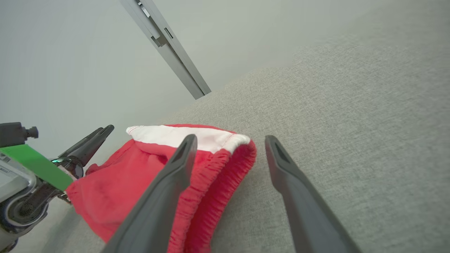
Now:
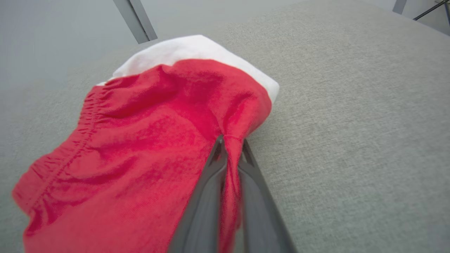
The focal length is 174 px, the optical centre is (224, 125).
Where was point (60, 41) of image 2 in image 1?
[130, 106]
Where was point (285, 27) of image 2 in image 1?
[367, 50]
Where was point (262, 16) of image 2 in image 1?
[326, 44]
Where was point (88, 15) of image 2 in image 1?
[149, 81]
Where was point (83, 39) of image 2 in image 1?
[147, 101]
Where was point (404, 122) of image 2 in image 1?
out of view
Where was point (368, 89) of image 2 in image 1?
out of view
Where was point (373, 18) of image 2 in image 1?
out of view
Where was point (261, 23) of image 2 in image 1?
[330, 52]
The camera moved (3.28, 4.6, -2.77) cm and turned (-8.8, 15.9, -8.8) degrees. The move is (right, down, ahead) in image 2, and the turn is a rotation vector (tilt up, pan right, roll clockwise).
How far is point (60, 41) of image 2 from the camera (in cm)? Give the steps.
Same point in image 1: (130, 106)
Lens distortion: too large to triangulate
Depth ≈ 56.3 cm
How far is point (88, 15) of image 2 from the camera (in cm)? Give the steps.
Same point in image 1: (149, 81)
Lens distortion: too large to triangulate
Depth ≈ 52.6 cm
